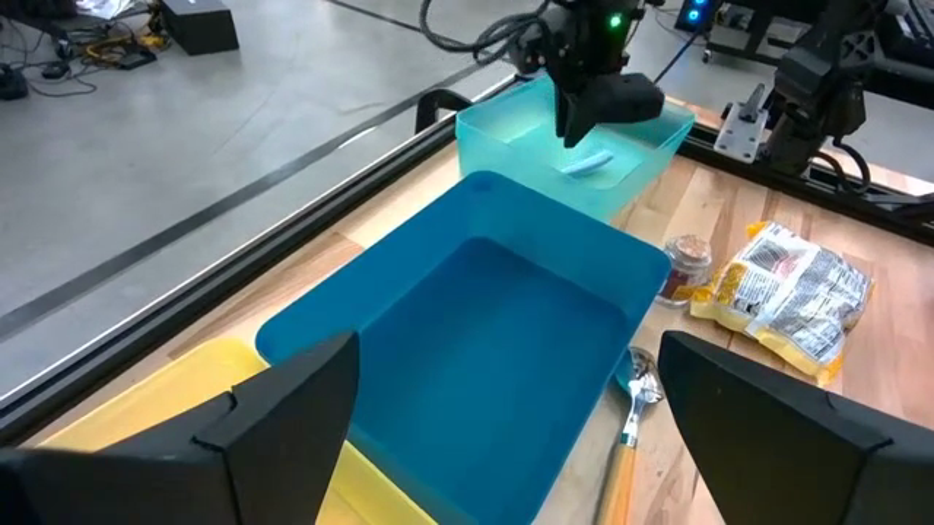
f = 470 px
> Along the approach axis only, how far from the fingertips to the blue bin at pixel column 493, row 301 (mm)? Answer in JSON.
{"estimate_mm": 274}
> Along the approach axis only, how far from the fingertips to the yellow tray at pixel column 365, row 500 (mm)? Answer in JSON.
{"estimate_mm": 98}
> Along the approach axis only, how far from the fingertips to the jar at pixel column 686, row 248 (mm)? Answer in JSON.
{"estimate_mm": 280}
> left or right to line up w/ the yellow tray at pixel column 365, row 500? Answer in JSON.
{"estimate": "left"}
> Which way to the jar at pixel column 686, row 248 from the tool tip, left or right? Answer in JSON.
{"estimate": "right"}
